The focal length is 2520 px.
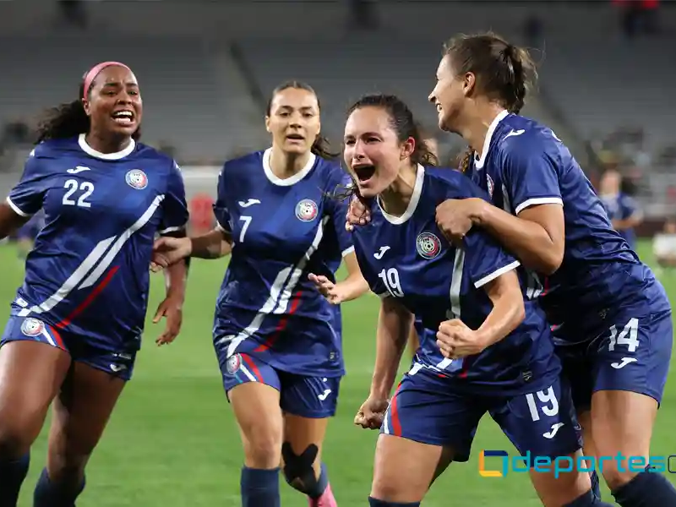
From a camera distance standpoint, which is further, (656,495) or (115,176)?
(115,176)

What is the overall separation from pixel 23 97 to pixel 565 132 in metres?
16.5

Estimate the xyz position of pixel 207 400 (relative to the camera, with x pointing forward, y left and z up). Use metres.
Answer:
(20.24, 1.05, -1.18)

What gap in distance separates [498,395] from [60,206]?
315cm

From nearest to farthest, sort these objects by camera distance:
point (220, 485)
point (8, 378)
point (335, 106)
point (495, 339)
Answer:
point (495, 339) < point (8, 378) < point (220, 485) < point (335, 106)

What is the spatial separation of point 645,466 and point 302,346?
123 inches

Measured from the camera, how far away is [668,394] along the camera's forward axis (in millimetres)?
20777

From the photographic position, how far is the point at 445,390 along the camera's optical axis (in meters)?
9.17

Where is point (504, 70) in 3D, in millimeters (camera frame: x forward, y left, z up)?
(9319, -616, 675)

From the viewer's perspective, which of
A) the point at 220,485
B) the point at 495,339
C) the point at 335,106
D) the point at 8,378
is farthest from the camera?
the point at 335,106

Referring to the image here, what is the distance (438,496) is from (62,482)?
10.2 ft

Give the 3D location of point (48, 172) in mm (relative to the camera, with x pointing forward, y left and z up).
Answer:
(11792, 1355, 378)

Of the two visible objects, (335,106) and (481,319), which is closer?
(481,319)

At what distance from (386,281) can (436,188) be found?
0.48 metres

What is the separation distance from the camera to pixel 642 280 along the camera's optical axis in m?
9.81

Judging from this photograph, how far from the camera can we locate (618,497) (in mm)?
9300

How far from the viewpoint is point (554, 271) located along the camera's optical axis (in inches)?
356

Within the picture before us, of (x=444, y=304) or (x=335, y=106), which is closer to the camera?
(x=444, y=304)

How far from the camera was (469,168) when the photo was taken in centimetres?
969

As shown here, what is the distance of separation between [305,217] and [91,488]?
2836 mm

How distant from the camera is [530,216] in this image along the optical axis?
8.72 m

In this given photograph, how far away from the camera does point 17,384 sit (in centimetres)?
1085

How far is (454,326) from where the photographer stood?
8238mm
